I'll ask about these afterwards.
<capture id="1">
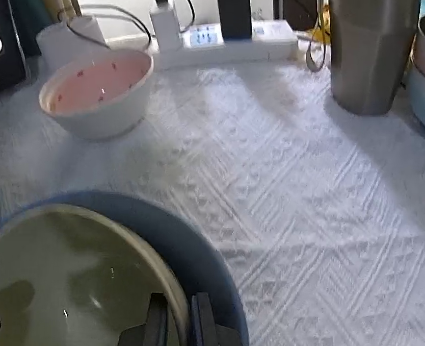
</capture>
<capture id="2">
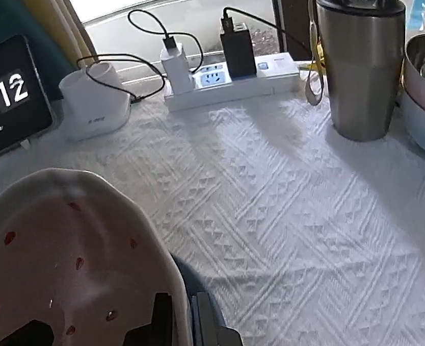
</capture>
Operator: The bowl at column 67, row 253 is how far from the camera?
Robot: 137 mm
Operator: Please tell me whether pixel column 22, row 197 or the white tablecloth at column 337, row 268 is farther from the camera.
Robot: The white tablecloth at column 337, row 268
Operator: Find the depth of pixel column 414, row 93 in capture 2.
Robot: 251 mm
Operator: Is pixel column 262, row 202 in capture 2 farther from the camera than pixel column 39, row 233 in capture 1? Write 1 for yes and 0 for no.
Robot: 1
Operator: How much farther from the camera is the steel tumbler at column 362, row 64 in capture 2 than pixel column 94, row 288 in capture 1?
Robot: 120 mm
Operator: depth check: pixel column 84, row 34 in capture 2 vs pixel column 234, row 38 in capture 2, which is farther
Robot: Pixel column 84, row 34 in capture 2
